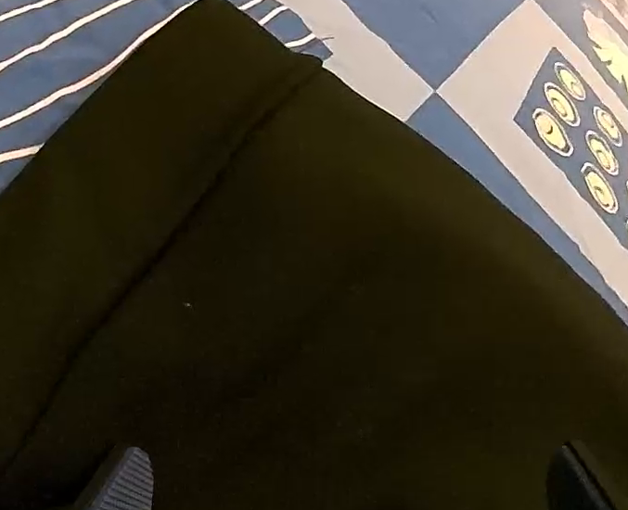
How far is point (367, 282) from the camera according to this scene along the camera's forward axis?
0.468 ft

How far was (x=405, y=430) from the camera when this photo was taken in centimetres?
13.4

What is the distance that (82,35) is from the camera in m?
0.160

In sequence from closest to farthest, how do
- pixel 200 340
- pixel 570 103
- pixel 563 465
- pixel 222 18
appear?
pixel 563 465
pixel 200 340
pixel 222 18
pixel 570 103

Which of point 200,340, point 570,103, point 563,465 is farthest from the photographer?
point 570,103

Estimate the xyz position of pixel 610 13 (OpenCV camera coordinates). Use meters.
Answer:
(0.361, -0.308, 0.593)

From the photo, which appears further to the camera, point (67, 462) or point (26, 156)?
point (26, 156)

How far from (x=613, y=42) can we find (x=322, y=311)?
0.563 metres

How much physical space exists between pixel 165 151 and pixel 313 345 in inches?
2.31

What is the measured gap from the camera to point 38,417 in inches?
3.99

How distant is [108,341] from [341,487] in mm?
62

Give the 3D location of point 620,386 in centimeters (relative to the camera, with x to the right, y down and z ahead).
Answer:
(10.3, 4.3, 16.9)

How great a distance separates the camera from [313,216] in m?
0.143

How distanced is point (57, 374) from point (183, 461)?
32 mm

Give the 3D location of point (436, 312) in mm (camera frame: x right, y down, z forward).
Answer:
(32, 15, 147)

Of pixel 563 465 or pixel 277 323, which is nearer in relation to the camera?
pixel 563 465

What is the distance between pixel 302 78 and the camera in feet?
0.513

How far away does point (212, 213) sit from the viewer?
5.26 inches

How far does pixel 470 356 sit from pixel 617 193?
10.02 inches

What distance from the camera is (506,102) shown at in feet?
0.979

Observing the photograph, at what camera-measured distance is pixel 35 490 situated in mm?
95

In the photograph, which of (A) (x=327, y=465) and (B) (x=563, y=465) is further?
(A) (x=327, y=465)
